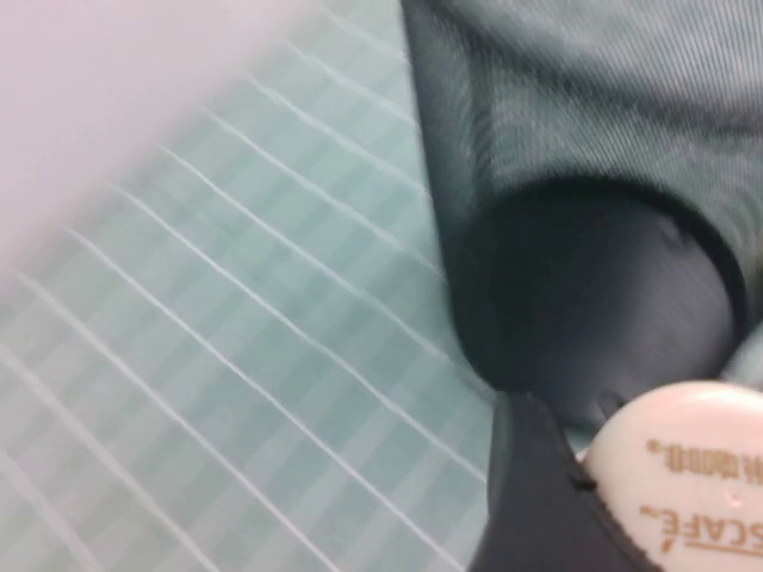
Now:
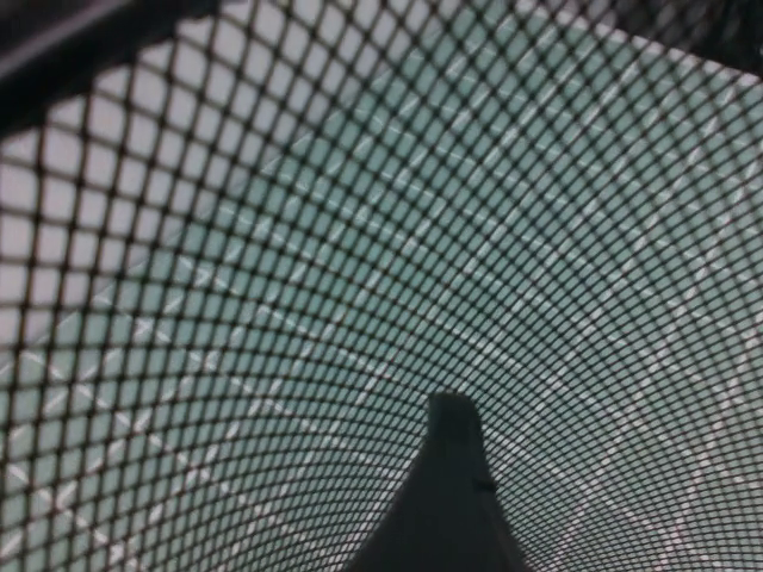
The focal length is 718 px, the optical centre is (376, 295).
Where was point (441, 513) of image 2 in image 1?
on the gripper
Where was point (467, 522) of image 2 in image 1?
on the gripper
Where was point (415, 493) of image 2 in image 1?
on the gripper
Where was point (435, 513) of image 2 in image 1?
on the gripper
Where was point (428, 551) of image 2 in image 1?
on the gripper
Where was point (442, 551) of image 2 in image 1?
on the gripper
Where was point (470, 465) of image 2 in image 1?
on the gripper
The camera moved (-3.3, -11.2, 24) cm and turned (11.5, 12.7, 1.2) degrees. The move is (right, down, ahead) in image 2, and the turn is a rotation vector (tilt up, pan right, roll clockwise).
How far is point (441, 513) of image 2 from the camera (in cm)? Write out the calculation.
Match in image 1: it moves with the camera, so can't triangulate
Depth by eye ≈ 7.4 cm
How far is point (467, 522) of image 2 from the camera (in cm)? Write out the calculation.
Match in image 1: it moves with the camera, so can't triangulate
Depth by eye ≈ 7.2 cm
